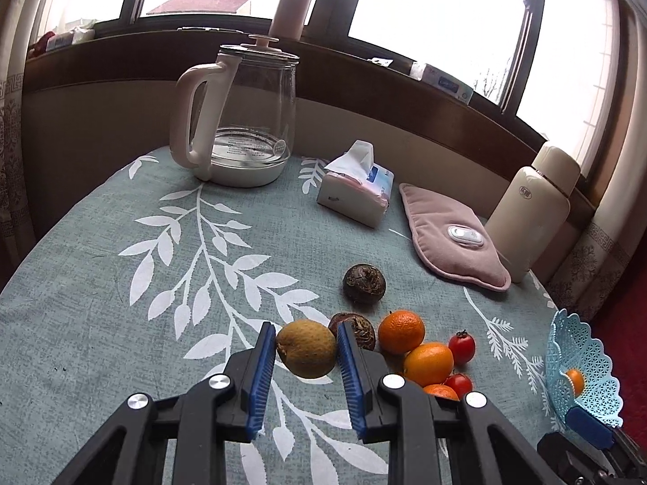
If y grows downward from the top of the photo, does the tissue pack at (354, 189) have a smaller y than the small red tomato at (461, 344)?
Yes

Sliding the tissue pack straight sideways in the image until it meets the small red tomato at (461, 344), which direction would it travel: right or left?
Right

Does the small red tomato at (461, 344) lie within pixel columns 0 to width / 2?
No

